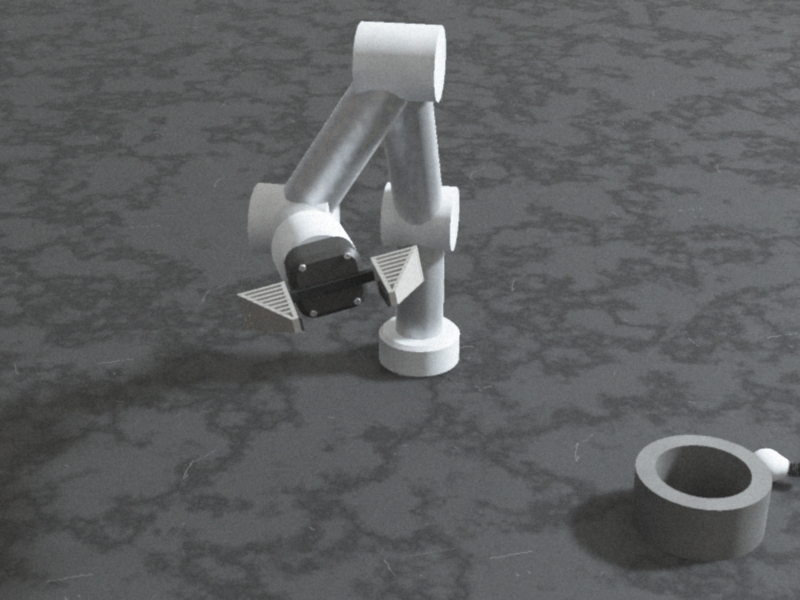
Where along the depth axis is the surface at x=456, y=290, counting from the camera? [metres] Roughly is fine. 1.45 meters
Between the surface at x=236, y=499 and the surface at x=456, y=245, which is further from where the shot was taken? the surface at x=456, y=245
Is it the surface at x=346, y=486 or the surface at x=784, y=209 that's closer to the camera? the surface at x=346, y=486
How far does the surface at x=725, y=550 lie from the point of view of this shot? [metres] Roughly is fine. 1.02 meters
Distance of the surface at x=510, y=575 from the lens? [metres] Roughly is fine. 1.00 meters
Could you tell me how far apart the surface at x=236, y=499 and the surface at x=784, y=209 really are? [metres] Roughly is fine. 0.89 meters
